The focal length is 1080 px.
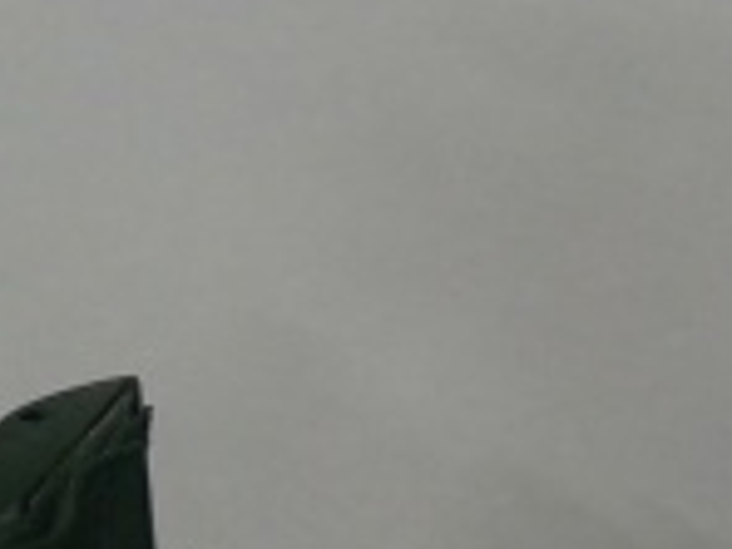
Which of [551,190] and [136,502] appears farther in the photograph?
[551,190]

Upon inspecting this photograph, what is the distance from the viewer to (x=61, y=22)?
19.7 cm

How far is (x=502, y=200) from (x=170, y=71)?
0.062 meters

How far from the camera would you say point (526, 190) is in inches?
6.38

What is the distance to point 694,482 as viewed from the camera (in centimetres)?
13.4

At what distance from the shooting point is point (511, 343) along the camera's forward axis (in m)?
0.149

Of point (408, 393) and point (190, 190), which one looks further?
point (190, 190)

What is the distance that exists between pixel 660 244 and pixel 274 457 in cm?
6.2

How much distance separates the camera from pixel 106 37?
19.3 cm

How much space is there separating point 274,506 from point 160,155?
64 mm

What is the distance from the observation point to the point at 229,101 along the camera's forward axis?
18.1cm

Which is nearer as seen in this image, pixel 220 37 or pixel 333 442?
pixel 333 442

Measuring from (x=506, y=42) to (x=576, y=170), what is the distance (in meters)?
0.028

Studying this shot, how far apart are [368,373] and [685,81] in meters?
0.068

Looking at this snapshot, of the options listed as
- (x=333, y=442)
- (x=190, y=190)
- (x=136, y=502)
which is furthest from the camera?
(x=190, y=190)

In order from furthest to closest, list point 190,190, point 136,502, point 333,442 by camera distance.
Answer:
1. point 190,190
2. point 333,442
3. point 136,502

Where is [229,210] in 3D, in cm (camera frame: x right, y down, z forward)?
(-2.0, -1.0, 17.0)

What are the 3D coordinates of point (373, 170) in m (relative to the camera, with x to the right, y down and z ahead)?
(0.002, -0.016, 0.169)

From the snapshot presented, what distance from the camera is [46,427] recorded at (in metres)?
0.087

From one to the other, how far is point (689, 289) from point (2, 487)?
102mm

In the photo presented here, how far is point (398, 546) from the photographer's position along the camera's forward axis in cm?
13.6

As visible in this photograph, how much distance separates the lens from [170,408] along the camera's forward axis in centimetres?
15.3

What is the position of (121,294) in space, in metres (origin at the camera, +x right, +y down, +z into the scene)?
(-0.036, 0.003, 0.164)
